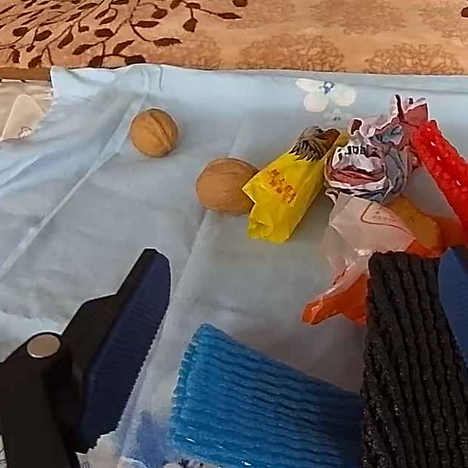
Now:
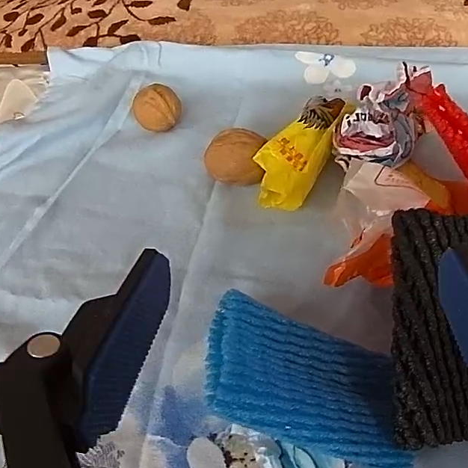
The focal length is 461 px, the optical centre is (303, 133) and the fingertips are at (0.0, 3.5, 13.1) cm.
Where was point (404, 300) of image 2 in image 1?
[375, 345]
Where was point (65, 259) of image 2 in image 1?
[56, 280]
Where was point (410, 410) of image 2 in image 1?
[375, 454]
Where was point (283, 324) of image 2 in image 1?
[255, 361]
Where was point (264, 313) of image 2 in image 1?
[236, 350]
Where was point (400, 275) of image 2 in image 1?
[373, 319]
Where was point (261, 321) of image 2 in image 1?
[232, 358]
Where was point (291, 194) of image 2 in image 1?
[278, 226]
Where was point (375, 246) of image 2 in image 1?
[354, 286]
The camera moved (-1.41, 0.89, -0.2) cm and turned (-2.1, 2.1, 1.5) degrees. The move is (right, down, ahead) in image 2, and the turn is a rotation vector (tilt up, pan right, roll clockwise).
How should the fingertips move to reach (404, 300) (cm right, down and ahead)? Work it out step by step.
Same point in image 1: (375, 345)
Lens distortion: noticeable, but triangulation still works here
With the camera's turn undone = (375, 345) rotated by (2.1, -2.1, -1.5) degrees = (362, 322)
Parallax in x = 362 - 404 = -42 px
Pixels from centre = 362 - 303 = 59 px
Depth = (focal length × move right - pixels from centre × move ahead) / parallax = (461 × (-1.41) - 59 × (-0.2)) / (-42) = (-650.01 - (-11.8)) / (-42) = -638.21 / (-42) = 15.2 cm
Right of the camera ≈ 3.5 cm
Down from the camera ≈ 5.9 cm
From the fingertips = (right, down, depth) - fingertips = (3.5, 5.9, 15.2) - (0.0, 3.5, 13.1) = (3.5, 2.4, 2.1) cm
Is that point where the fingertips would close? no
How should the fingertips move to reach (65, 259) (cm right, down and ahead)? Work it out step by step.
Same point in image 1: (56, 280)
Lens distortion: too large to triangulate
Estimated depth ≈ 22.1 cm
Right of the camera ≈ -13.0 cm
Down from the camera ≈ 6.9 cm
From the fingertips = (right, down, depth) - fingertips = (-13.0, 6.9, 22.1) - (0.0, 3.5, 13.1) = (-13.0, 3.4, 9.0) cm
Is that point where the fingertips would close? no
